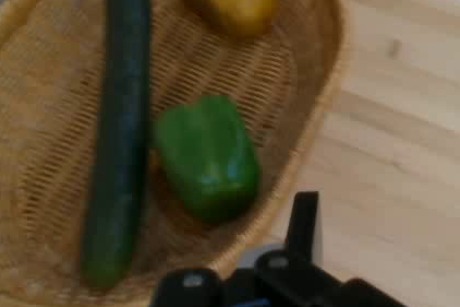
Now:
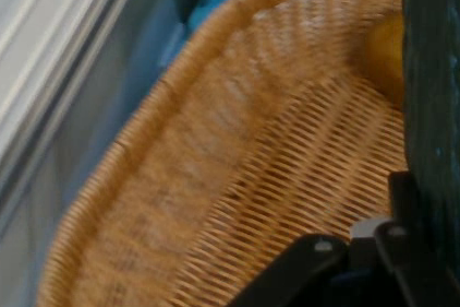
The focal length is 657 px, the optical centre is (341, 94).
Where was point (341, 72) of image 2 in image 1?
[171, 2]
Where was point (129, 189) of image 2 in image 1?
out of view
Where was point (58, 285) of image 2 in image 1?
out of view
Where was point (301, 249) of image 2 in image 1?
on the gripper
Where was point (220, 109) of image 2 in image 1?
[66, 26]
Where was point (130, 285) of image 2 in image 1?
out of view
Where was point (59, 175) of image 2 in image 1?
out of view
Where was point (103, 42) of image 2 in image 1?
out of view
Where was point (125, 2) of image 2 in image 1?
out of view
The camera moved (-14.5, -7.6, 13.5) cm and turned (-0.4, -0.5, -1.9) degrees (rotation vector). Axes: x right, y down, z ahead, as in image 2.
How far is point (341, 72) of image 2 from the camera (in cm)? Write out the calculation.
In image 1: (171, 2)
Lens distortion: small
Corrected for the turn = (171, 2) rotated by (0.4, 0.5, 1.9) degrees = (180, -8)
Disparity in x = 180 - 341 = -161 px
Pixels from centre = 180 - 341 = -161 px
Depth = (focal length * move right - pixels from centre * move ahead) / disparity = (657 * (-14.5) - (-161) * 13.5) / (-161) = (-9526.5 - (-2173.5)) / (-161) = -7353 / (-161) = 45.7 cm
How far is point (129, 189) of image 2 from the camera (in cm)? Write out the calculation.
In image 1: out of view, so can't triangulate
Depth by eye ≈ 36.6 cm
